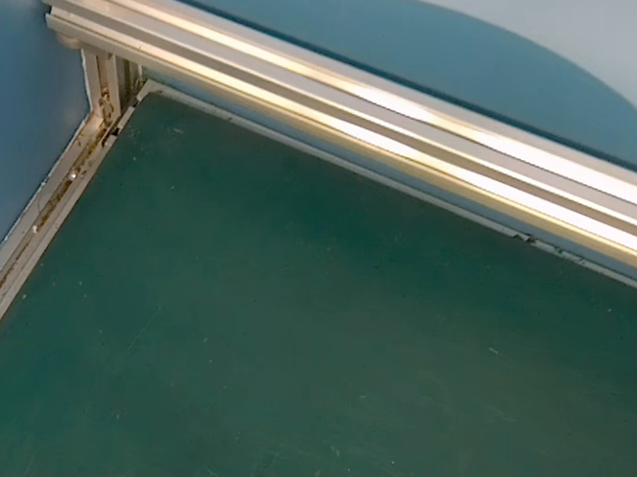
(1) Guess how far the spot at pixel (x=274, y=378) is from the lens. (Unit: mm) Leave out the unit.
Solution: 385
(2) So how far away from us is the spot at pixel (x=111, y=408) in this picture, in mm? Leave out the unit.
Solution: 355
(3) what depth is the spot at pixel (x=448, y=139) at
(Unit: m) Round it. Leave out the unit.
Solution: 0.39
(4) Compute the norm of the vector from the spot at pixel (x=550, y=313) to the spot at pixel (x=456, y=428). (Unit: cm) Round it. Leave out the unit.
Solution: 10
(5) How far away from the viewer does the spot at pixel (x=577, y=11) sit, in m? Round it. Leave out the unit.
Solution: 0.37
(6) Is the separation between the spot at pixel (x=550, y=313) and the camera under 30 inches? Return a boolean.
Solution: true
